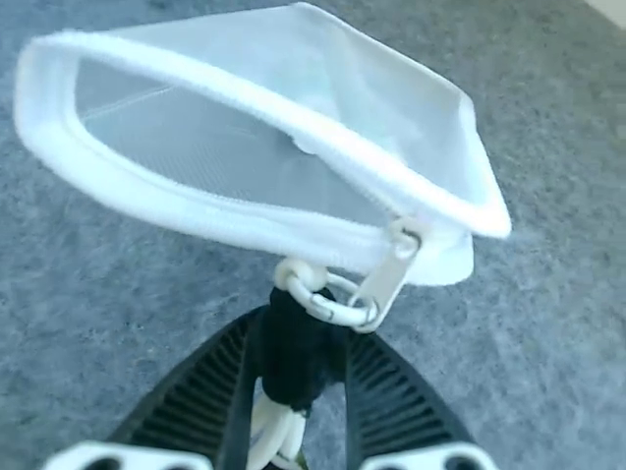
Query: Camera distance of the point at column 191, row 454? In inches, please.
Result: about 2.8 inches
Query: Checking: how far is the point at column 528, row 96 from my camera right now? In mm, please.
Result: about 294 millimeters
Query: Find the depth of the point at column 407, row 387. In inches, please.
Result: about 3.6 inches
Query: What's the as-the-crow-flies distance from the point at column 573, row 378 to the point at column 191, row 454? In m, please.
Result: about 0.189 meters
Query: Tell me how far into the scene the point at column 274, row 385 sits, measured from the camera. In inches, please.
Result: about 4.4 inches
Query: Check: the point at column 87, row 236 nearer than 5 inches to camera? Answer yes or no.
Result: no
